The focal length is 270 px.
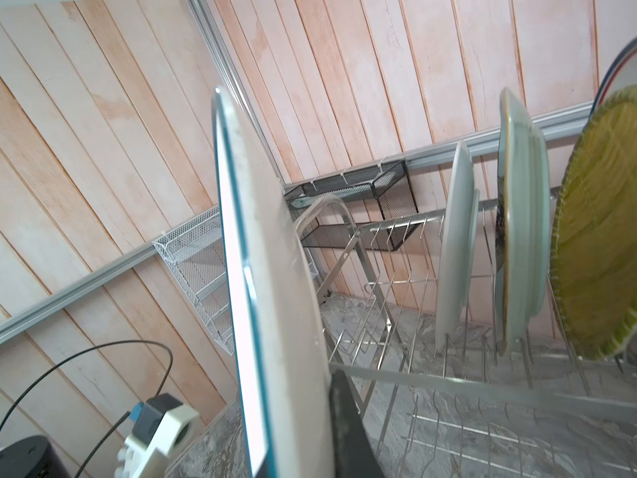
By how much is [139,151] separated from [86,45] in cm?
22.7

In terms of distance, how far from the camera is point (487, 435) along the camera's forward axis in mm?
422

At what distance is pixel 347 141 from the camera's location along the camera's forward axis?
25.34 inches

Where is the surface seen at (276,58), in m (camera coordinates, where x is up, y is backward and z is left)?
(0.423, -0.661, 0.106)

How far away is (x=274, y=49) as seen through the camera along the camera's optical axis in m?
0.651

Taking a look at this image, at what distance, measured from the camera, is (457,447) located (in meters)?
0.427

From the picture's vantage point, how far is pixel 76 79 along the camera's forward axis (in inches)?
22.52

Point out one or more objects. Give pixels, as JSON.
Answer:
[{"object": "dish rack", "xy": [407, 377]}]

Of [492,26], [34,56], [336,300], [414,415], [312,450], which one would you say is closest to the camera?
[312,450]

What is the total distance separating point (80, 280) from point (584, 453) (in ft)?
2.913

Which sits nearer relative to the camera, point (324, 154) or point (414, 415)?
point (414, 415)

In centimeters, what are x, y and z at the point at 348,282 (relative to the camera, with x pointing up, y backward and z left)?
(-13.8, -90.5, -10.0)

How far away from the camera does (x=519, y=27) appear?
36.6 centimetres

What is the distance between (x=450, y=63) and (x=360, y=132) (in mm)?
214

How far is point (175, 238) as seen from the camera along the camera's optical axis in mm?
621

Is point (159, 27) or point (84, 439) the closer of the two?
point (84, 439)

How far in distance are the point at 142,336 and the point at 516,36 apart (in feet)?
2.971

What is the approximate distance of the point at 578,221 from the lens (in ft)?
0.806
